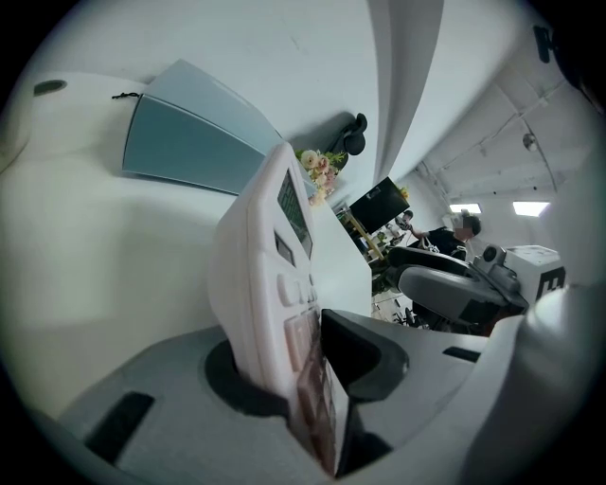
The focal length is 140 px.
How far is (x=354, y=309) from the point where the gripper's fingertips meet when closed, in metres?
0.17

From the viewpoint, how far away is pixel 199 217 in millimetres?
109

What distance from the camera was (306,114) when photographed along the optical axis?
0.49 meters

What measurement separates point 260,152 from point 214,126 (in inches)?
2.01

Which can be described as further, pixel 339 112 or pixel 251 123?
pixel 339 112

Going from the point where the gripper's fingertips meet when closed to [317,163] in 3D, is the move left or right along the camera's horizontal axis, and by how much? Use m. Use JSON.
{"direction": "right", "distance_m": 0.028}

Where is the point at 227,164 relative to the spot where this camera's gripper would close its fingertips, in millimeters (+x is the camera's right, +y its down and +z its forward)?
(-78, -125, 6)

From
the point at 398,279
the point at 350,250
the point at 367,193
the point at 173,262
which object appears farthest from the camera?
the point at 367,193

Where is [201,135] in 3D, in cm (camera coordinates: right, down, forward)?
(-7.5, -7.7, 7.8)

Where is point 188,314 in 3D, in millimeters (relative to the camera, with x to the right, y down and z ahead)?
(-69, 45, 68)

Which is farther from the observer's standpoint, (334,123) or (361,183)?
(361,183)

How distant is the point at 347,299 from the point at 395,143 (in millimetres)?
1581

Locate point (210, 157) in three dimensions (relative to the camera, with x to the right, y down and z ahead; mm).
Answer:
(-78, -71, 100)

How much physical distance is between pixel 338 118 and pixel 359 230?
1000 mm

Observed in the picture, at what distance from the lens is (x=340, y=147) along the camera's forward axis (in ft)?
2.25

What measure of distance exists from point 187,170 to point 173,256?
74 mm

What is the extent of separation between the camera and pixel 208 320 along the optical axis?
0.248 feet

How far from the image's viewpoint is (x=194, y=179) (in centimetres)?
10.9

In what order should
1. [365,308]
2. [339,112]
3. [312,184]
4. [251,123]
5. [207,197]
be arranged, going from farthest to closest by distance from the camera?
[339,112] → [365,308] → [312,184] → [251,123] → [207,197]

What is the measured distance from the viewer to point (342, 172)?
1.37m

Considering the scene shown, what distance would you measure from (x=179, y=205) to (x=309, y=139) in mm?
769

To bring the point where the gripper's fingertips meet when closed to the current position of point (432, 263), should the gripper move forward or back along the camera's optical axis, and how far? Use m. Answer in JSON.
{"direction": "forward", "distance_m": 0.033}

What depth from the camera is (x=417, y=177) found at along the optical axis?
11.967ft

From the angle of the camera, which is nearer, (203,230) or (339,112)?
(203,230)

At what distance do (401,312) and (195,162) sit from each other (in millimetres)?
4439

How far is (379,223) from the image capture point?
51.40 inches

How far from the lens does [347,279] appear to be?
0.29m
